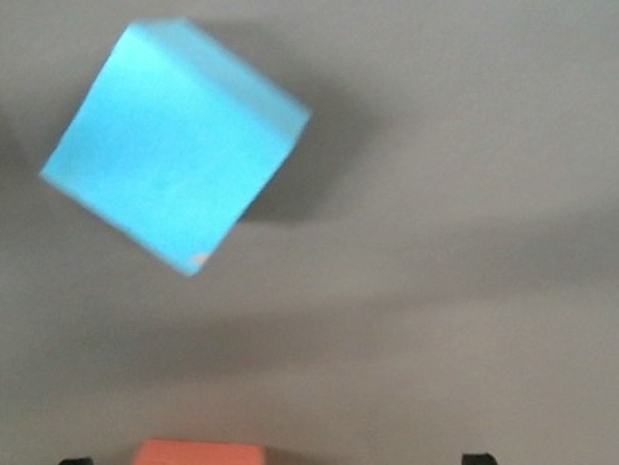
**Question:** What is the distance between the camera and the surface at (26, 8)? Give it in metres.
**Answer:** roughly 0.243 m

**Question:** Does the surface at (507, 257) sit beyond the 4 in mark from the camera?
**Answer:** yep

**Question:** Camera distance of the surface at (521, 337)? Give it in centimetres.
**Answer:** roughly 27.4 cm

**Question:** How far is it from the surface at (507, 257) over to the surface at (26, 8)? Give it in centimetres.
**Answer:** roughly 21.8 cm

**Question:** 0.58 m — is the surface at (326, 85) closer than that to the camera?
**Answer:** yep

